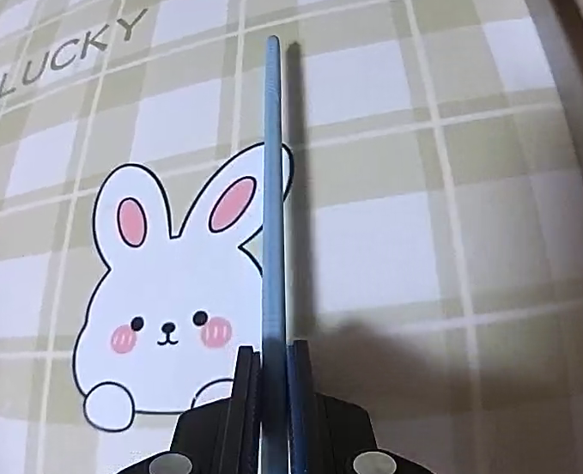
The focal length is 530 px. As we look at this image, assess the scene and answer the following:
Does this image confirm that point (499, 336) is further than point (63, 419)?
No

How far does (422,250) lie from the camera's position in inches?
5.51

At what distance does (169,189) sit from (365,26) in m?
0.09

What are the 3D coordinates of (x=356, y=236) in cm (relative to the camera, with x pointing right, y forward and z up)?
(1.8, 14.8, 0.0)

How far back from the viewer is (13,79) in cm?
24.4

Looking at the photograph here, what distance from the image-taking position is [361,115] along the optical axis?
0.16 metres

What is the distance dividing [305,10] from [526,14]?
0.276 feet

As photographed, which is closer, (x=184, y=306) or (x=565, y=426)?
(x=565, y=426)

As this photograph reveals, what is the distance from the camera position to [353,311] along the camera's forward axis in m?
0.14

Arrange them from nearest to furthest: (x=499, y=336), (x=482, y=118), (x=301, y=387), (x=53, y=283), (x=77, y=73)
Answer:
(x=301, y=387)
(x=499, y=336)
(x=482, y=118)
(x=53, y=283)
(x=77, y=73)

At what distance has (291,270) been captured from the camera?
0.15 metres

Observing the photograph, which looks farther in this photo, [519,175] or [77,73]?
[77,73]

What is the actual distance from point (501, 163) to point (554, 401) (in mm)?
67

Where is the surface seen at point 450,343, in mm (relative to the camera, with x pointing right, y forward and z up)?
(40, 127, -27)

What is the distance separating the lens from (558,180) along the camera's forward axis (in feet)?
0.44

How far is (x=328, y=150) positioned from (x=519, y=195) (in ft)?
0.19

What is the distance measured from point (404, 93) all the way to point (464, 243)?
0.06 meters

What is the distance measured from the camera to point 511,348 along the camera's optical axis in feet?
0.40

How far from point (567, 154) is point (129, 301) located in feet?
0.46

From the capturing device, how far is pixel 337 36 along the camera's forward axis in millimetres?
183

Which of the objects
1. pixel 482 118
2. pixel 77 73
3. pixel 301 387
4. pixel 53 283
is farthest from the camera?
pixel 77 73

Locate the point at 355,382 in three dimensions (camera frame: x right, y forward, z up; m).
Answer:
(0.016, 0.130, -0.037)

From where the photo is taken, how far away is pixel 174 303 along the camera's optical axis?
0.16 meters
